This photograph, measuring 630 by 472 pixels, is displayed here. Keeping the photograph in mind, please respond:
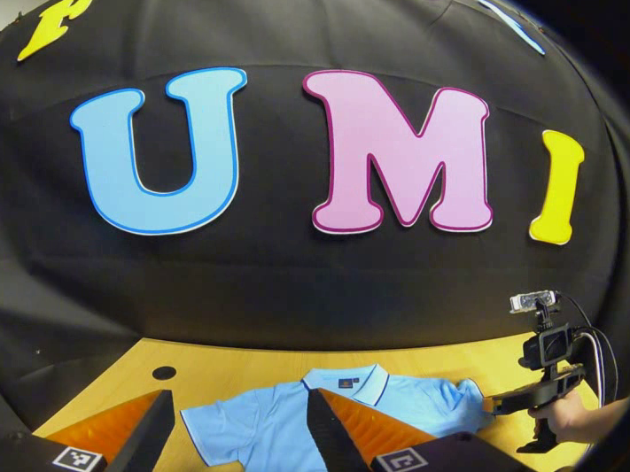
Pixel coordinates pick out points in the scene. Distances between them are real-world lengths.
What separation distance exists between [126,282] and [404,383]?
585mm

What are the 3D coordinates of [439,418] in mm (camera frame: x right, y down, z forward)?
(234, 322, 348)

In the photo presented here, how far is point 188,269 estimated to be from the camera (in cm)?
46.3

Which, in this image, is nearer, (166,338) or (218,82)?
(218,82)

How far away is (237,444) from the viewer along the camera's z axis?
29.5 cm

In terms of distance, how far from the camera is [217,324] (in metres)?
0.530

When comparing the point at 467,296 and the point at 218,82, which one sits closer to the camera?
the point at 218,82

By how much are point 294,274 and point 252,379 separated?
0.243 meters

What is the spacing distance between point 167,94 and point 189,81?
0.134 feet

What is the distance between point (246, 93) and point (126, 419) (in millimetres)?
457

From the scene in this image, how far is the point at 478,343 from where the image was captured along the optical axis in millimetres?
580

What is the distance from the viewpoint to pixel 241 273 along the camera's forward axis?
0.473 meters

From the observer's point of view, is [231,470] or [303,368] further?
[303,368]

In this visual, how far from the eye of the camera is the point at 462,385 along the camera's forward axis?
427mm

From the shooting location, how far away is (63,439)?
0.148 ft

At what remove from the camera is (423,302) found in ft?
1.712

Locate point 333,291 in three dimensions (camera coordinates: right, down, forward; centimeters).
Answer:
(3.5, 11.0, 49.9)
